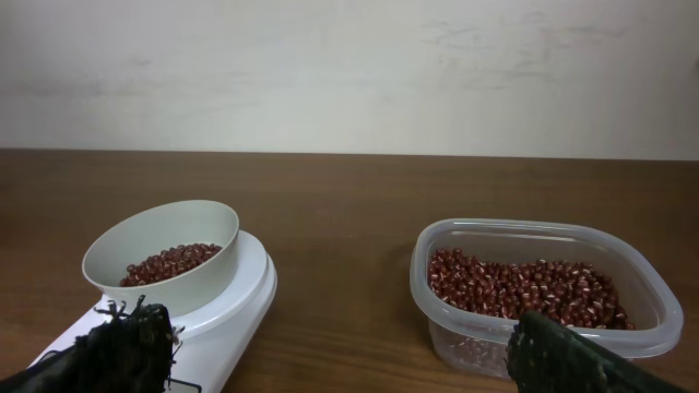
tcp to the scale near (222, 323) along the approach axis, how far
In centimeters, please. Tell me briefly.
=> 14.0 cm in the pointing direction.
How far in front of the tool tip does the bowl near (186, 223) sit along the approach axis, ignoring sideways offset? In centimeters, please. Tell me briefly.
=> 22.9 cm in the pointing direction.
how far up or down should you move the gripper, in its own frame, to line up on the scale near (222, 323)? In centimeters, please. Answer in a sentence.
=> The gripper should go 13.8 cm down.
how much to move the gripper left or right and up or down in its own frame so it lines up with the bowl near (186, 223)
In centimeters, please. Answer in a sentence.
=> You'd move 15.7 cm left and 9.6 cm down.
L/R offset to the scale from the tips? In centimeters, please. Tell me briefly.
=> For the scale: 10.0 cm left.
